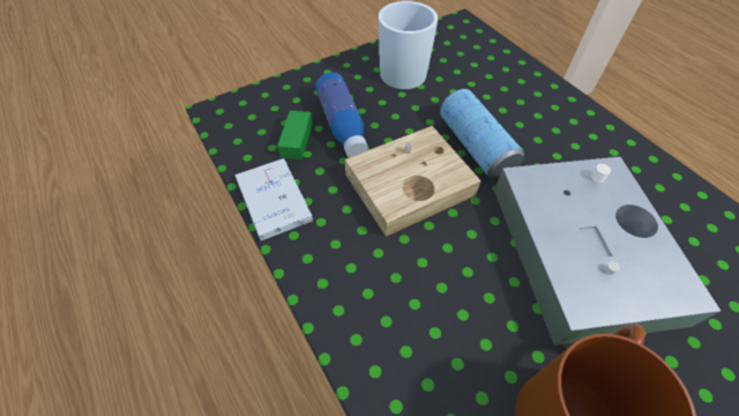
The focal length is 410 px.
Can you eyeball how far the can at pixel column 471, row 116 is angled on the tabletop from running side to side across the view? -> approx. 67°
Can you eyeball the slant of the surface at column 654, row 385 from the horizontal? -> approx. 89°
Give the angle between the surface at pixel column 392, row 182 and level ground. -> approx. 0°
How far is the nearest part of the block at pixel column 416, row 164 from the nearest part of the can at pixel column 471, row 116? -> approx. 2.1 cm
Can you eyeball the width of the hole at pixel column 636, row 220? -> approx. 4.5 cm
